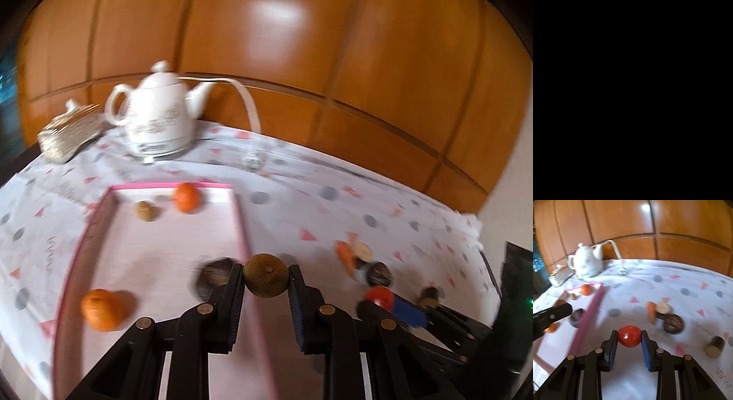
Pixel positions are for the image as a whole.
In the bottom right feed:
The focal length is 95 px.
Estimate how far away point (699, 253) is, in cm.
27.0
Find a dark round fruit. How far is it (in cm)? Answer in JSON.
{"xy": [673, 324], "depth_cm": 15.9}
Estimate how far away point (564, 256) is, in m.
0.629
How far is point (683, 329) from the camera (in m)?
0.166
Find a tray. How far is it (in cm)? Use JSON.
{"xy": [594, 306], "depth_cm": 23.6}
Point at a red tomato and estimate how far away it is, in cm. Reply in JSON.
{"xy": [629, 335], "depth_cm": 10.4}
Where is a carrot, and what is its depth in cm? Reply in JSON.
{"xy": [651, 311], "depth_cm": 19.9}
